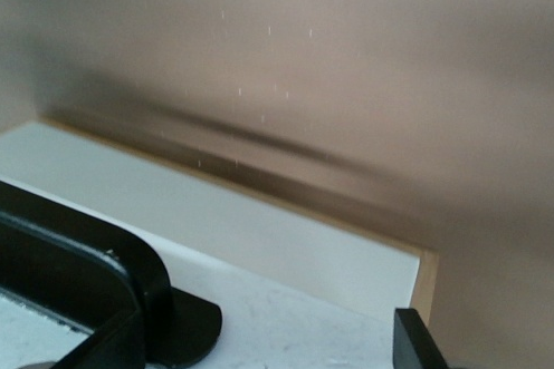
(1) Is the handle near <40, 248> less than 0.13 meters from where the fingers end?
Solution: yes
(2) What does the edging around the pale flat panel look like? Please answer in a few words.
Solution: Light brown and wood-like
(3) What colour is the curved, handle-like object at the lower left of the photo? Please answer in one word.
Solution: Black
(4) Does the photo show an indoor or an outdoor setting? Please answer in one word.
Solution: Indoor
